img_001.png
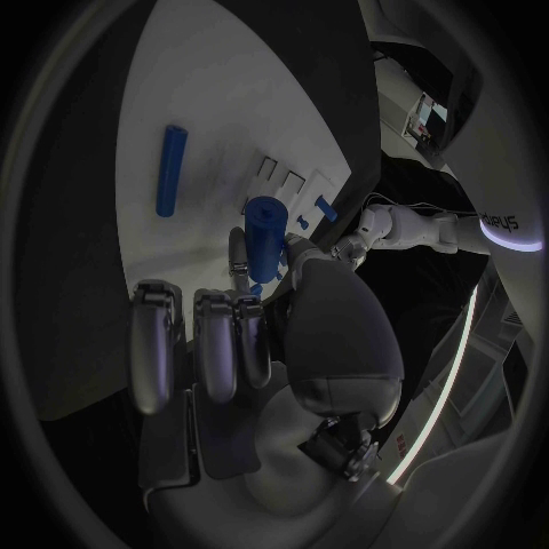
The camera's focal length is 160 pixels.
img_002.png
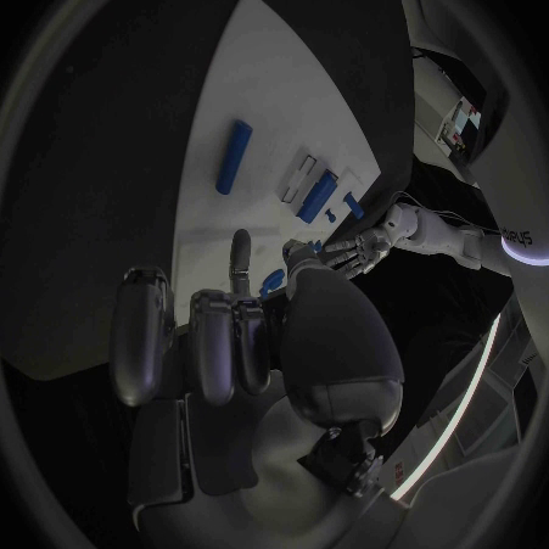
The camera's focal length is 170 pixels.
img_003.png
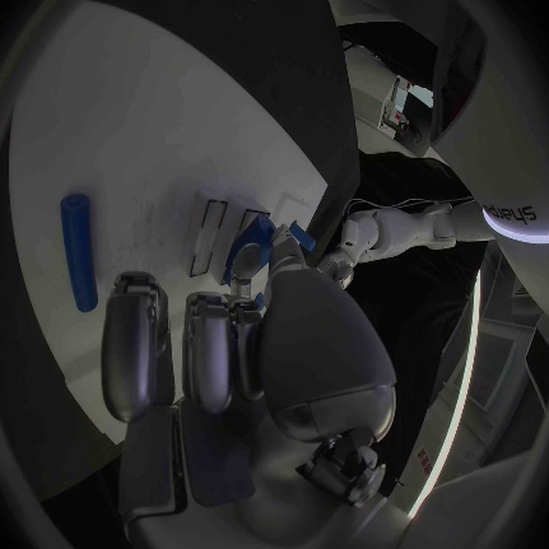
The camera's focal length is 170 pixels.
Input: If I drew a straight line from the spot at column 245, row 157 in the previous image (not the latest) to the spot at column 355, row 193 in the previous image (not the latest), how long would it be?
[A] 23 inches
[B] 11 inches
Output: B
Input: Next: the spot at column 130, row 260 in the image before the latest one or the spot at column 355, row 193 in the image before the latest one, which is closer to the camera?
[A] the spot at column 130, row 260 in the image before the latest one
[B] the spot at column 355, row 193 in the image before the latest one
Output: A
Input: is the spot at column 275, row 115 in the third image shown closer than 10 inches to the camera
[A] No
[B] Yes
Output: B
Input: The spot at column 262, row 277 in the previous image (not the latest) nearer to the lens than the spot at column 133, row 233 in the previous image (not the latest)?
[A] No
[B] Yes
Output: A
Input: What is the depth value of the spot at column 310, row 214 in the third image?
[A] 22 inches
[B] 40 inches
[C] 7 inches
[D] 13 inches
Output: D
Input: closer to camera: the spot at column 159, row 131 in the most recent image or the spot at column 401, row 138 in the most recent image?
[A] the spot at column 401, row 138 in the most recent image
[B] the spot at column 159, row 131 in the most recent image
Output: B
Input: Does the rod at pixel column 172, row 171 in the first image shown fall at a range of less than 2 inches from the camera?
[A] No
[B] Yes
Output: A
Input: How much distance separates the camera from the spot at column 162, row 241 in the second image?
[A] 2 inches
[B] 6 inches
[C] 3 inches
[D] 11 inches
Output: B
